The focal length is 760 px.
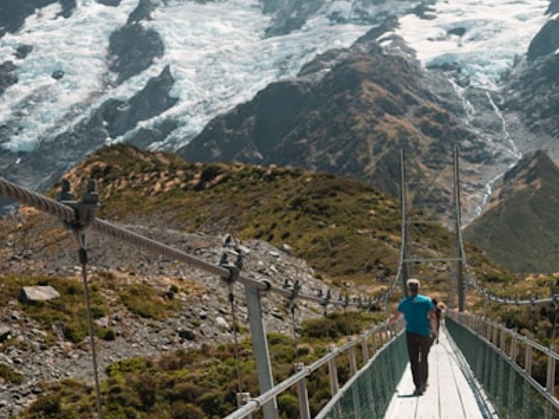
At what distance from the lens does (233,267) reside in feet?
10.4

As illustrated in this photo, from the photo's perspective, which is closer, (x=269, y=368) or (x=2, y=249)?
(x=269, y=368)

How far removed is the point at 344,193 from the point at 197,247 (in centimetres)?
2584

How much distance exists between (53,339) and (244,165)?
47714 millimetres

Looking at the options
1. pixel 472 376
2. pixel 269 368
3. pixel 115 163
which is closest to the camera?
pixel 269 368

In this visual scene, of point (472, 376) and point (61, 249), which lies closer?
point (472, 376)

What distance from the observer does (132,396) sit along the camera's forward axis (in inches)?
546

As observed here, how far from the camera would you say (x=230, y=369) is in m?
15.8

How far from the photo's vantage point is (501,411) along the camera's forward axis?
8.64 meters

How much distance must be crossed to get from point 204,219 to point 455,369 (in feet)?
119

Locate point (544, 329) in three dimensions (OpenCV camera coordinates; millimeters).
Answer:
(6177, 2793, 16867)

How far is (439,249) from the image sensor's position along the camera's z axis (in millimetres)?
55644

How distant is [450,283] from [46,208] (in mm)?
43857

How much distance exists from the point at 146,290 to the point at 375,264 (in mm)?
21991

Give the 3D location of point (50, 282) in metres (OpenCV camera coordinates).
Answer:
(-5.57, 1.88, 20.10)

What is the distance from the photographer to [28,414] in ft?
43.2

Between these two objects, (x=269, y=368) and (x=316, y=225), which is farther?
(x=316, y=225)

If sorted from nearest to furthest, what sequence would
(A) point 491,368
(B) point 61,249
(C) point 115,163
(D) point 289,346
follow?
(A) point 491,368 < (D) point 289,346 < (B) point 61,249 < (C) point 115,163

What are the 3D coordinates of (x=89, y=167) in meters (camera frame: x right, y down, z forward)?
(-14.76, -3.15, 64.90)

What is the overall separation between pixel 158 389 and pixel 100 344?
3.20 m

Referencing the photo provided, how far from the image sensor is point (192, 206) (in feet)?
175

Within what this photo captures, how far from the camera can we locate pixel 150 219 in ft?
166

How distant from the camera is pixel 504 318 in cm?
2080
